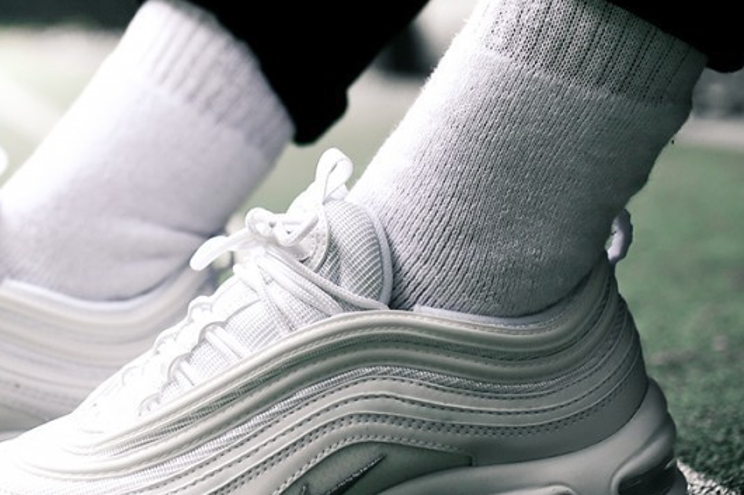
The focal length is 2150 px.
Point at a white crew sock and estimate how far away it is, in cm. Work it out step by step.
Pixel: (524, 146)
Endpoints: (414, 306), (619, 9)
Size in pixels = √((619 - 414)² + (306 - 9)²) = 361 px
Real size ≈ 13.3 cm
Distance = focal length × real size / size in pixels = 2150 × 13.3 / 361 = 79.2 cm
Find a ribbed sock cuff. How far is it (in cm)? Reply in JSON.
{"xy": [580, 35], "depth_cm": 76.2}
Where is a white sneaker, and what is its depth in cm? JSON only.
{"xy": [308, 450], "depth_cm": 79.7}
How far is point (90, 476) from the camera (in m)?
0.802
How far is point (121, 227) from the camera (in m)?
0.949
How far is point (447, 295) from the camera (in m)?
0.808
